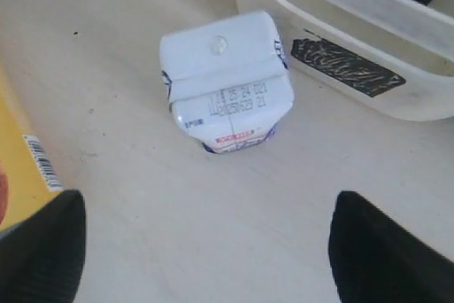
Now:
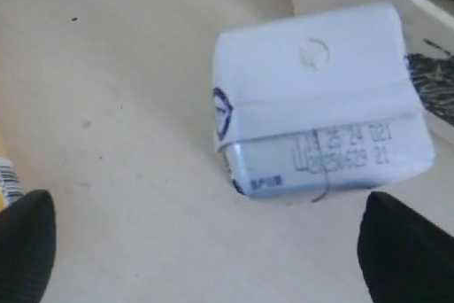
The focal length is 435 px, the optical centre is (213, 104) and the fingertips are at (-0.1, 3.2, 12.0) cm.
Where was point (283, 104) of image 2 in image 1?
[201, 76]
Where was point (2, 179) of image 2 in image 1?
[33, 149]
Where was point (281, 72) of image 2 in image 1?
[199, 57]
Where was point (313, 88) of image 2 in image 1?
[219, 65]
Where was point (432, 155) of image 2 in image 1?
[292, 98]
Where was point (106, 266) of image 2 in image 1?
[116, 212]
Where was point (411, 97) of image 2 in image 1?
[278, 65]
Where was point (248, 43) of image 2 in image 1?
[178, 42]
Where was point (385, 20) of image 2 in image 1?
[261, 21]
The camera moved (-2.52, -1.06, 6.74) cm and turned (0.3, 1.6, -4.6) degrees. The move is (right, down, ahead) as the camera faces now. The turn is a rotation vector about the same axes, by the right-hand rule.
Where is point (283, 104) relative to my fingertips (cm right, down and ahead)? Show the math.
In image 1: (201, 76)
Lens distortion: small
Corrected for the turn = (201, 76) rotated by (-0.3, -1.6, 4.6) degrees = (191, 77)
Shift in x = 191 - 283 = -92 px
Pixels from centre = 191 - 213 = -22 px
Depth = (focal length * move right - pixels from centre * move ahead) / shift = (435 * (-2.52) - (-22) * 6.74) / (-92) = (-1096.2 - (-148.28)) / (-92) = -947.92 / (-92) = 10.3 cm
Right of the camera = (x - centre x) * depth / focal length = (283 - 213) * 10.3 / 435 = 1.7 cm
Down from the camera = (y - centre y) * depth / focal length = (104 - 104) * 10.3 / 435 = 0.0 cm
From the fingertips = (right, down, depth) - fingertips = (1.7, 0.0, 10.3) - (-0.1, 3.2, 12.0) = (1.8, -3.2, -1.7) cm
Between the fingers? no
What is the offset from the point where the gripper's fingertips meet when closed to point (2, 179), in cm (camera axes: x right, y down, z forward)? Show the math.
In image 1: (33, 149)
Lens distortion: small
Corrected for the turn = (33, 149) rotated by (-0.3, -1.6, 4.6) degrees = (15, 137)
Shift in y = 137 - 179 = -42 px
Pixels from centre = 137 - 104 = 33 px
Depth = (focal length * move down - pixels from centre * move ahead) / shift = (435 * (-1.06) - 33 * 6.74) / (-42) = (-461.1 - 222.42) / (-42) = -683.52 / (-42) = 16.3 cm
Right of the camera = (x - centre x) * depth / focal length = (2 - 213) * 16.3 / 435 = -7.9 cm
Down from the camera = (y - centre y) * depth / focal length = (179 - 104) * 16.3 / 435 = 2.8 cm
From the fingertips = (right, down, depth) - fingertips = (-7.9, 2.8, 16.3) - (-0.1, 3.2, 12.0) = (-7.8, -0.4, 4.3) cm
Between the fingers? no
